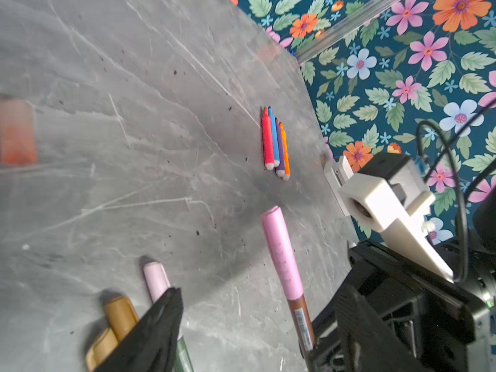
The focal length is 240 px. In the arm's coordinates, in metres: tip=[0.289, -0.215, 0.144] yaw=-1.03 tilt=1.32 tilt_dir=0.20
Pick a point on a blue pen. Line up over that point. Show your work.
Blue pen: pixel (275, 138)
Going straight down, the gripper lands at: (104, 333)
Offset right in the image ≈ 0.179 m
Offset up in the image ≈ 0.286 m
Image right, in the arm's axes = (cos(yaw), sin(yaw)) = (cos(-1.03), sin(-1.03)) = (0.515, -0.857)
Image up, in the arm's axes = (-sin(yaw), cos(yaw)) = (0.857, 0.515)
Move = offset right * image right + offset up * image up = 0.179 * (0.515, -0.857) + 0.286 * (0.857, 0.515) = (0.337, -0.006) m
New position = tip + move = (0.289, -0.215) + (0.337, -0.006) = (0.626, -0.221) m
Distance to move = sqrt(0.337^2 + (-0.006)^2) = 0.337 m
Already lined up (within 0.02 m)? 0.337 >= 0.02, so no
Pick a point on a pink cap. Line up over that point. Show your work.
Pink cap: pixel (272, 218)
Going straight down, the gripper lands at: (104, 333)
Offset right in the image ≈ 0.027 m
Offset up in the image ≈ 0.048 m
Image right, in the arm's axes = (cos(yaw), sin(yaw)) = (cos(-1.03), sin(-1.03)) = (0.515, -0.857)
Image up, in the arm's axes = (-sin(yaw), cos(yaw)) = (0.857, 0.515)
Move = offset right * image right + offset up * image up = 0.027 * (0.515, -0.857) + 0.048 * (0.857, 0.515) = (0.055, 0.002) m
New position = tip + move = (0.289, -0.215) + (0.055, 0.002) = (0.344, -0.213) m
Distance to move = sqrt(0.055^2 + 0.002^2) = 0.055 m
Already lined up (within 0.02 m)? 0.055 >= 0.02, so no
